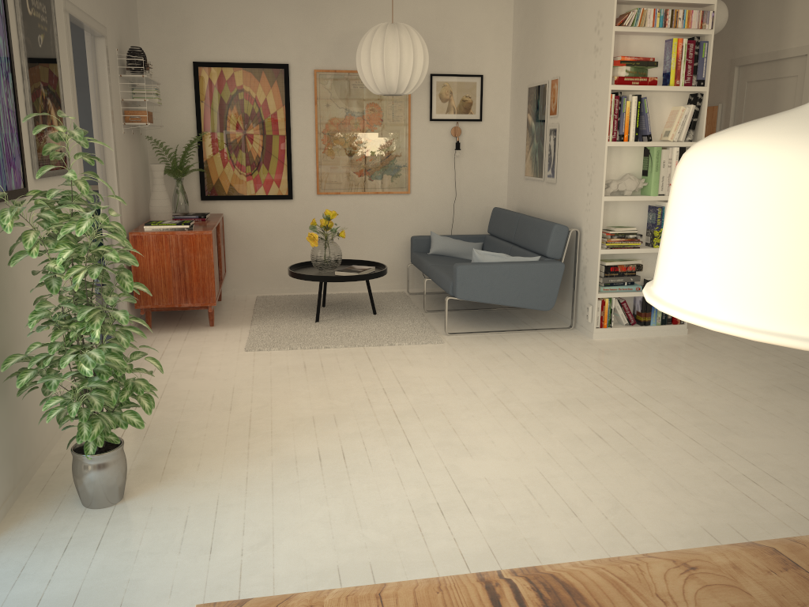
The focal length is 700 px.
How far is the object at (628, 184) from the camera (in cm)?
474.8
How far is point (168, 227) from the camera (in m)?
4.92
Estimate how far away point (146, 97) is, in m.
5.35
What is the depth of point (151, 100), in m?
5.36
